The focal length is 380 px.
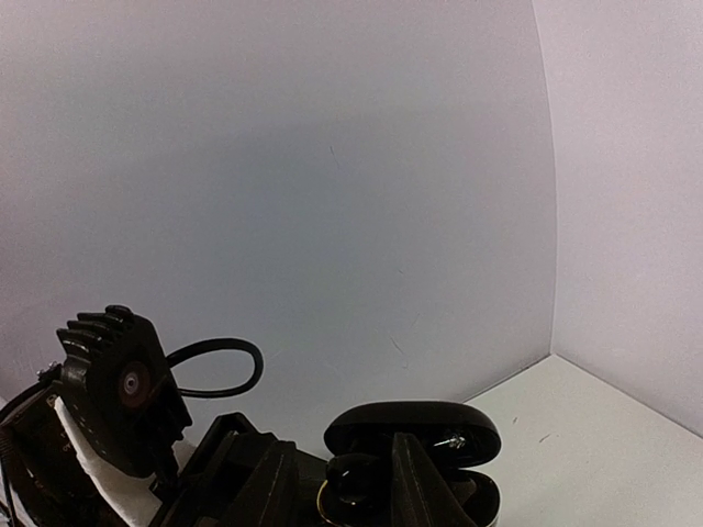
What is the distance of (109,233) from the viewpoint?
37.0 cm

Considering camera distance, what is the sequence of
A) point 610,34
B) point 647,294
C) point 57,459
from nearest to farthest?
1. point 57,459
2. point 610,34
3. point 647,294

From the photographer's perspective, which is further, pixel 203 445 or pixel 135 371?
pixel 203 445

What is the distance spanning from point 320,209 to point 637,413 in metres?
0.594

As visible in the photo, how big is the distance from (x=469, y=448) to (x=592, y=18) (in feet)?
2.031

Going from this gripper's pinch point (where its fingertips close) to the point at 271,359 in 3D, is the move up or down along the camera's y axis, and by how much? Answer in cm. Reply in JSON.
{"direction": "down", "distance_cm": 7.2}

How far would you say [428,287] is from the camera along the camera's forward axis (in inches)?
21.21

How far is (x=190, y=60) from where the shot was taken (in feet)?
1.173

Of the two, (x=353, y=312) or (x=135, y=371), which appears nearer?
(x=135, y=371)

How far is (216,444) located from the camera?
0.500 feet

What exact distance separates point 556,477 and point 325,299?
408 mm

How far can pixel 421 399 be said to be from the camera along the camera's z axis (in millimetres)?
604

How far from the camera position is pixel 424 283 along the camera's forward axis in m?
0.535

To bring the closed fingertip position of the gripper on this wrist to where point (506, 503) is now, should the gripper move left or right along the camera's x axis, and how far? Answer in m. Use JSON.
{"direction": "right", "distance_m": 0.212}

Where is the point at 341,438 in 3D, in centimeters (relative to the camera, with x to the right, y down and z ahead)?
(-0.1, 5.4, 10.9)

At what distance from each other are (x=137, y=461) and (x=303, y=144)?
39.0 centimetres

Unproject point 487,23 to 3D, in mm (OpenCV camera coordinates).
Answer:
(221, -371, 472)

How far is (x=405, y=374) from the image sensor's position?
1.847 feet

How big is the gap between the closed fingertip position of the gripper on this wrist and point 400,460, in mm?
19

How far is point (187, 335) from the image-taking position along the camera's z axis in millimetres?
430

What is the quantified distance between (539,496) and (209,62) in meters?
0.671

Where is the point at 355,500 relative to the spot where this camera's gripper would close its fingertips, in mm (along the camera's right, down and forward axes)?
(4, 16, 1)

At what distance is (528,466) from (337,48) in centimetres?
61.2

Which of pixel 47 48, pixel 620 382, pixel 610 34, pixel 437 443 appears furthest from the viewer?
pixel 620 382

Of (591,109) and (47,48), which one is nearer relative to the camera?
(47,48)

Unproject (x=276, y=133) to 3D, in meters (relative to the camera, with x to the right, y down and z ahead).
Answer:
(-0.078, -0.151, 0.414)

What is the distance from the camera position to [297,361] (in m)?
0.492
